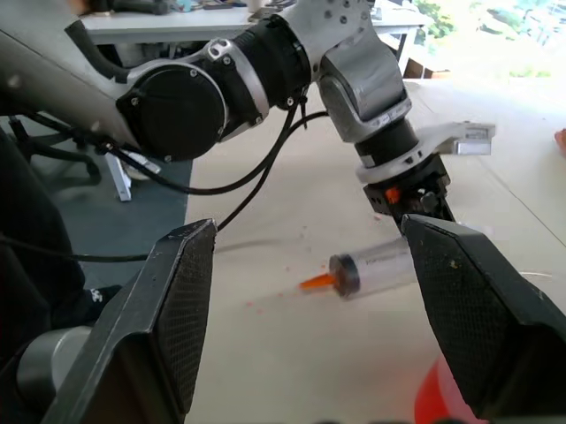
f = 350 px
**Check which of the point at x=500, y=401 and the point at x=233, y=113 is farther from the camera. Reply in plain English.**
Looking at the point at x=500, y=401 and the point at x=233, y=113, the one further back is the point at x=233, y=113.

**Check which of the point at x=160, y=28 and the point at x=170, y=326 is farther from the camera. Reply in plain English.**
Looking at the point at x=160, y=28 and the point at x=170, y=326, the one further back is the point at x=160, y=28.

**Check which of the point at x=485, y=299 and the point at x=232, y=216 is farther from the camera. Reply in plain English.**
Looking at the point at x=485, y=299 and the point at x=232, y=216, the one further back is the point at x=232, y=216.

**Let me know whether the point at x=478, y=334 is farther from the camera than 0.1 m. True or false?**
false

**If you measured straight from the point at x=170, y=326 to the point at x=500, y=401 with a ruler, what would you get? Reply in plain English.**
A straight line from the point at x=170, y=326 to the point at x=500, y=401 would be 0.064 m long.

